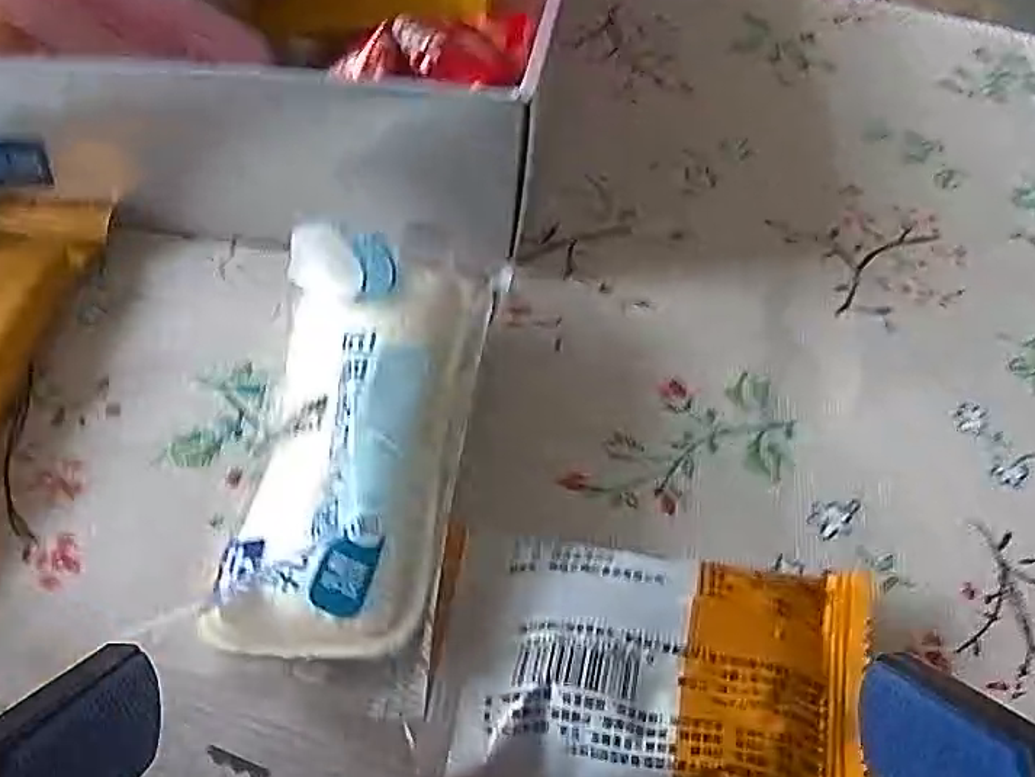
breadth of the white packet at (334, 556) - 1.3 inches
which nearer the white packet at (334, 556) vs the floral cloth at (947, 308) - the white packet
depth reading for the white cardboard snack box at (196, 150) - 8.7 inches
